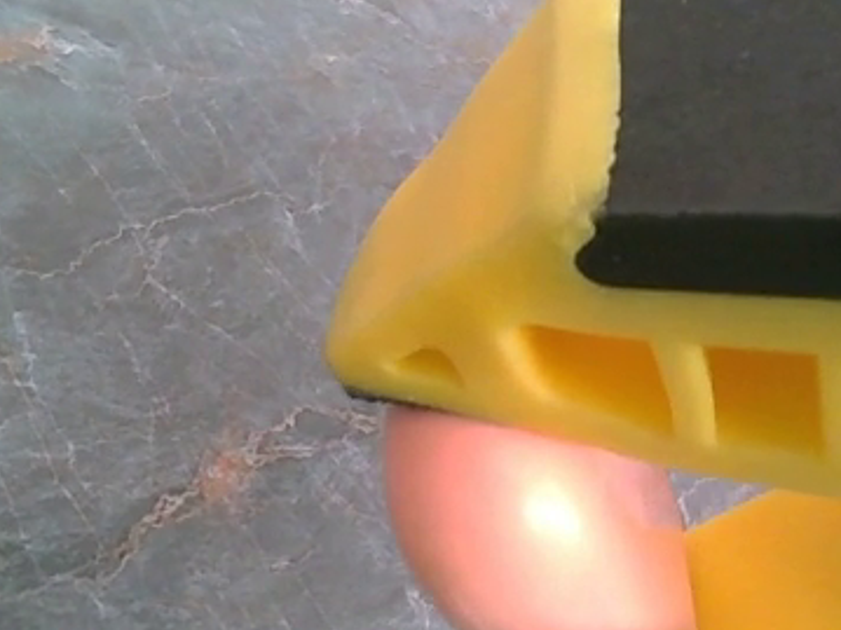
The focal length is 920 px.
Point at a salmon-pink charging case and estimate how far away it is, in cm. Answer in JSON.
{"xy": [542, 539], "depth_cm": 7.6}
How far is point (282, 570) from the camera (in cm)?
18.3
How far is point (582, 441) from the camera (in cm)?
7.2
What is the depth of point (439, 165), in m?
0.08
